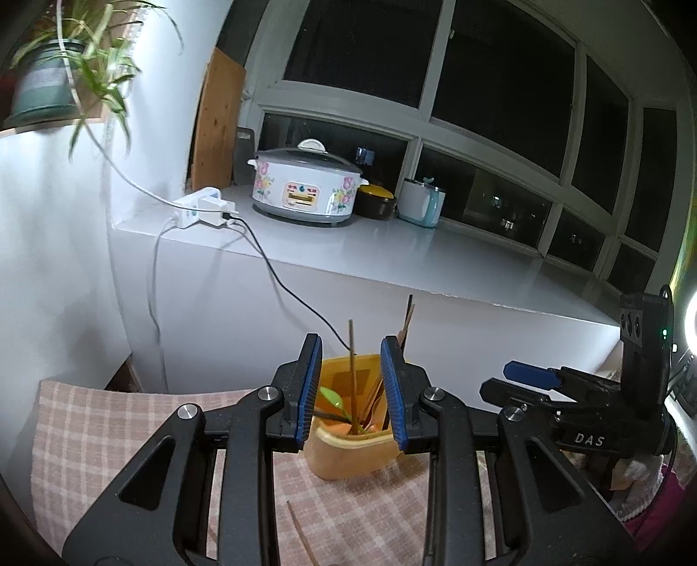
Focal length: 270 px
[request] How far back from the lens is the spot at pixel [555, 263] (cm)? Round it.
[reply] About 119 cm.
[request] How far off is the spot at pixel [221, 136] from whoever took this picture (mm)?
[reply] The spot at pixel [221, 136] sits about 689 mm away.
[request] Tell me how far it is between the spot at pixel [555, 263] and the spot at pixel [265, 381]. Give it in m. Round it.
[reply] Around 1.53 m.
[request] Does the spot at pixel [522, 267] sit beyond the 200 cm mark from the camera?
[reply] No
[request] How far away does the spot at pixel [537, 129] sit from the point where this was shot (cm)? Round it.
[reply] It's about 93 cm away.
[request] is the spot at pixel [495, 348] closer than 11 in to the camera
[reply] No
